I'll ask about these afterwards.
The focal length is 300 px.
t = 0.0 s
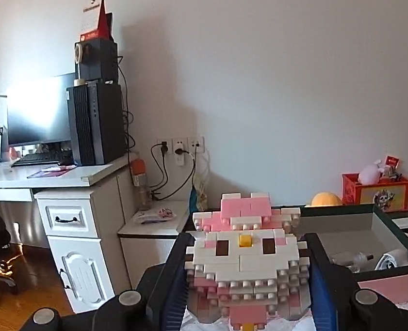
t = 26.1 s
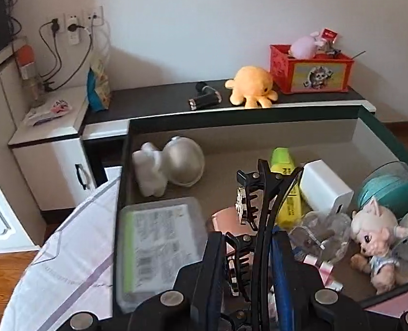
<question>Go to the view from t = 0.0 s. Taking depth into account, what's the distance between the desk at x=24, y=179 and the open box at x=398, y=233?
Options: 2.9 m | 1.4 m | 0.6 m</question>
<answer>1.4 m</answer>
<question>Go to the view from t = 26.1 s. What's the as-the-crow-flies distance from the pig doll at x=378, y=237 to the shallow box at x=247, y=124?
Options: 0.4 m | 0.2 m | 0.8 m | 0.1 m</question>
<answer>0.2 m</answer>
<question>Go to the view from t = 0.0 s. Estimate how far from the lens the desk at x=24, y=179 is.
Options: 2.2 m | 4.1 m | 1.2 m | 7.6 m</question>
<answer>1.2 m</answer>
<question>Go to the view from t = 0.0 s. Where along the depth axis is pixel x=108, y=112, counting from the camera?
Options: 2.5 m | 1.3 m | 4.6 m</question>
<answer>1.3 m</answer>
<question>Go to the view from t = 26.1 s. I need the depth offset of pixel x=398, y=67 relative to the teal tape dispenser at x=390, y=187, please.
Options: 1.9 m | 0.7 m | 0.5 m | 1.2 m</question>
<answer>1.2 m</answer>
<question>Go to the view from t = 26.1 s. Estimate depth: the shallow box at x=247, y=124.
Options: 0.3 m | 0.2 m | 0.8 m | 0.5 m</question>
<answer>0.3 m</answer>
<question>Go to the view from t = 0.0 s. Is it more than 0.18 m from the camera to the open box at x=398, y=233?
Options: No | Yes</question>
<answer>Yes</answer>
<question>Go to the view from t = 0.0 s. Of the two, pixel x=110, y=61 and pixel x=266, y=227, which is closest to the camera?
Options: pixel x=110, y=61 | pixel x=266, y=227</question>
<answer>pixel x=266, y=227</answer>
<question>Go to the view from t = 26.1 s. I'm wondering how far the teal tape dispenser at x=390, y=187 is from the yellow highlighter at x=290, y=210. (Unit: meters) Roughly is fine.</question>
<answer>0.1 m</answer>
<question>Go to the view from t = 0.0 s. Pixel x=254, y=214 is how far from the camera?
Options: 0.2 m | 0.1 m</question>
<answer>0.1 m</answer>
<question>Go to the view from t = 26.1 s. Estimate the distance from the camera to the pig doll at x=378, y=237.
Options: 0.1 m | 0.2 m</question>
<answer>0.2 m</answer>
